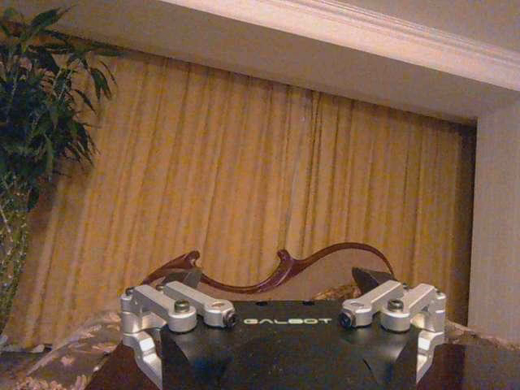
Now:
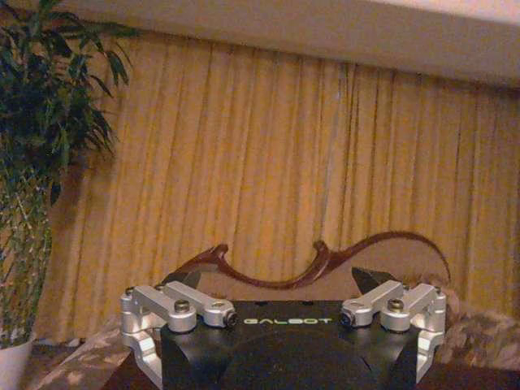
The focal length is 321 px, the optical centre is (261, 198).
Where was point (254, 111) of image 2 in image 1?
[227, 130]
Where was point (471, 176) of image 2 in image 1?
[417, 196]
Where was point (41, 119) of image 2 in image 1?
[27, 128]
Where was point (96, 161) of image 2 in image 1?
[73, 170]
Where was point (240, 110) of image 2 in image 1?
[214, 128]
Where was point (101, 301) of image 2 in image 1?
[70, 306]
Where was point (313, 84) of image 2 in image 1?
[281, 107]
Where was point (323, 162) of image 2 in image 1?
[289, 178]
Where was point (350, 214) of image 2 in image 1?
[311, 227]
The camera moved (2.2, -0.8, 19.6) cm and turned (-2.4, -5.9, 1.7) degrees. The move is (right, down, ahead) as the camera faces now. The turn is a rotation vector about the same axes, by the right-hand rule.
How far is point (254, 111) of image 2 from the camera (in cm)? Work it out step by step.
In image 1: (227, 130)
Lens distortion: small
Without the rotation = (227, 130) rotated by (2.4, 5.9, -1.7) degrees = (258, 117)
Parallax in y = 117 - 111 = 6 px, too small to triangulate
Depth by eye ≈ 239.1 cm
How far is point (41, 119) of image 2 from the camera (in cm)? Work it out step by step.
In image 1: (27, 128)
Lens distortion: small
Without the rotation = (27, 128) rotated by (2.4, 5.9, -1.7) degrees = (70, 125)
Parallax in x = 70 - 41 = 29 px
Pixels from centre = 70 - 261 = -191 px
Depth = (focal length · move right - pixels from centre · move ahead) / parallax = (321 · 2.2 - (-191) · 19.6) / 29 = (706.2 - (-3743.6)) / 29 = 4449.8 / 29 = 153.4 cm
